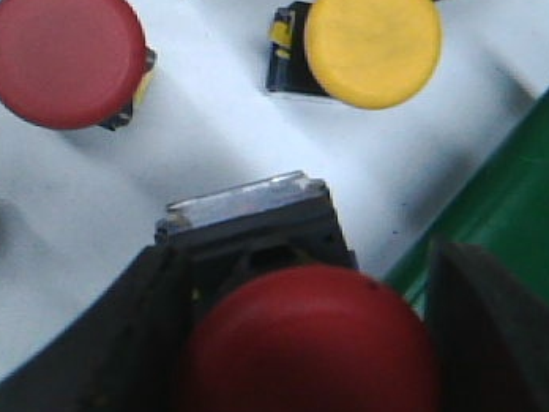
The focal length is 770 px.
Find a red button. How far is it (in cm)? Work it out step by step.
Location: (306, 384)
Edge pixels: (175, 399), (437, 399)
Size in pixels = 437 − 175 = 262 px
Real size ≈ 3.5 cm
Depth = focal length × real size ÷ size in pixels = 770 × 3.5 ÷ 262 = 10.3 cm
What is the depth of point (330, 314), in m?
0.10
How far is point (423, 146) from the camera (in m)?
0.29
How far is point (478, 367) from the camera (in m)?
0.10
